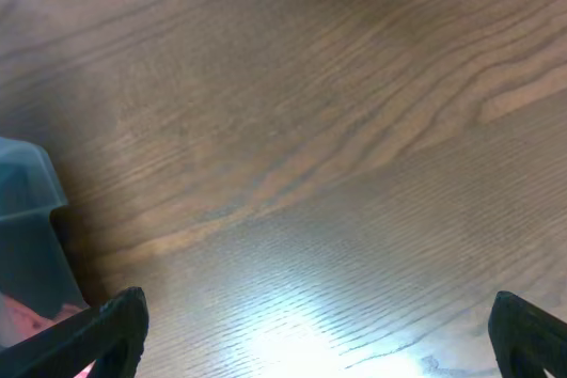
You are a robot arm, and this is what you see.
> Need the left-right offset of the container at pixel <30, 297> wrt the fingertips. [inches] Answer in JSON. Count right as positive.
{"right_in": -8.7}
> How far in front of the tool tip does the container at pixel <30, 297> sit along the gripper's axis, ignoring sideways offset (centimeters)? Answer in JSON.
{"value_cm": 13.2}
